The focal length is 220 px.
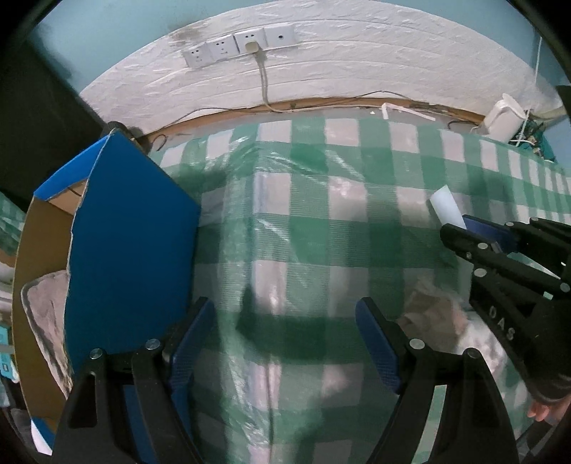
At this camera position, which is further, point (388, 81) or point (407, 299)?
point (388, 81)

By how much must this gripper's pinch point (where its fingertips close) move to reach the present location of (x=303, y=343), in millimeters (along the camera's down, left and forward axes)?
(34, -13, 4)

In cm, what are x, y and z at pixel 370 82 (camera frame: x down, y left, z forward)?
(-53.1, -29.1, 55.2)

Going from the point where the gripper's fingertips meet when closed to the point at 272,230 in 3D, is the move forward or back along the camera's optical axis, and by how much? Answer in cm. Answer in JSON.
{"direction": "forward", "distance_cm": 2.3}

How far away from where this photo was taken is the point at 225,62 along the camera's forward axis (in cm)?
49.4

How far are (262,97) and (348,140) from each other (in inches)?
25.32

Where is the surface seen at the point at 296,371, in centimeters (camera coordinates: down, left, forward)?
(8.8, -0.8, 12.8)

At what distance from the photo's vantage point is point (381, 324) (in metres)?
0.082

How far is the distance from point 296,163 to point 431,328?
0.158 m

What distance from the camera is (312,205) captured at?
16.1cm

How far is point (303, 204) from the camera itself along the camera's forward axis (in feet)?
0.527

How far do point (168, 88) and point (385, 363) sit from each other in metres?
0.873

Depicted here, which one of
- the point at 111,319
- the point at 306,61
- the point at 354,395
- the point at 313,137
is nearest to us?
the point at 111,319

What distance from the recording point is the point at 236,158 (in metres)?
0.182

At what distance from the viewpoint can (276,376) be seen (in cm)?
12.5

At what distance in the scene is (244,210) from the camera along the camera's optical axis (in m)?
0.164

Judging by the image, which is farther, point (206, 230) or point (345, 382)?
point (206, 230)

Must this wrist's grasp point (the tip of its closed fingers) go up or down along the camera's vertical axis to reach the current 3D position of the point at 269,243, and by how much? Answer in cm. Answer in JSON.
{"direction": "up", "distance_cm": 3.3}

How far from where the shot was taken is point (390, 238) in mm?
155

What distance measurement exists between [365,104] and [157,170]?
2.533 ft

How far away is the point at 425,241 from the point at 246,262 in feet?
0.465

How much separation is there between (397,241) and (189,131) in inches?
34.10

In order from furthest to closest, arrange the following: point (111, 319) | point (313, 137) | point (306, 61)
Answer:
point (306, 61) → point (313, 137) → point (111, 319)

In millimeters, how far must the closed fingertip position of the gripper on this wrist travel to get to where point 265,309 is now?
18

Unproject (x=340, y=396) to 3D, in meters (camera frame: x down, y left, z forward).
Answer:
(0.112, -0.041, 0.124)

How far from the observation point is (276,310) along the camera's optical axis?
0.138m
